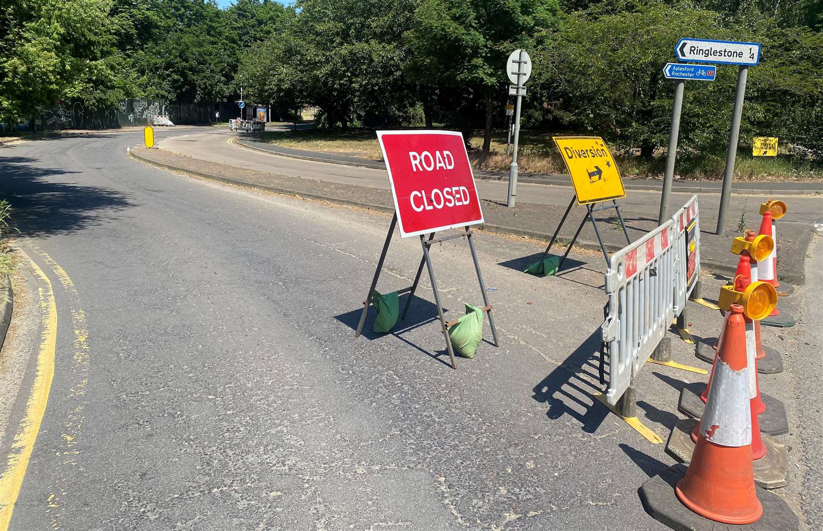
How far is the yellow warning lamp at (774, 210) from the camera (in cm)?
727.3
